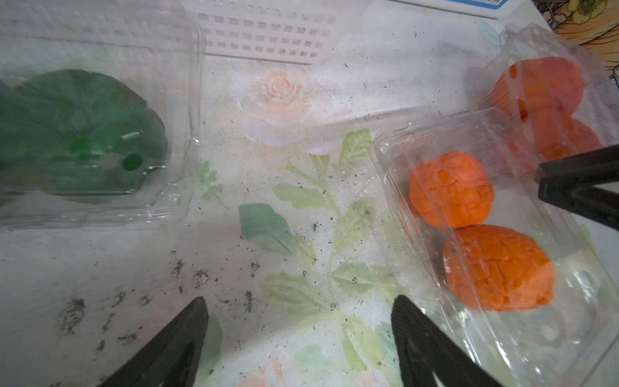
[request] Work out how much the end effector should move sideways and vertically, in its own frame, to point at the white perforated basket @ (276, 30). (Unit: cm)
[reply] Left 2.1cm; up 11.4cm
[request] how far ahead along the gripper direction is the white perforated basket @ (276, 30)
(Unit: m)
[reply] 0.143m
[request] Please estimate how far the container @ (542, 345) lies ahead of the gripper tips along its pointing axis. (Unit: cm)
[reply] 5.2cm
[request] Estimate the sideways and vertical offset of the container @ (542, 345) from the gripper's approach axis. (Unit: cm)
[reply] Right 21.7cm; down 12.0cm
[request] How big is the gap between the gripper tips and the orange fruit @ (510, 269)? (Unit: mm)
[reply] 152mm
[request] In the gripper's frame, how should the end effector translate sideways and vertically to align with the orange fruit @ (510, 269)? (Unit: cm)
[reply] Right 14.2cm; down 2.6cm
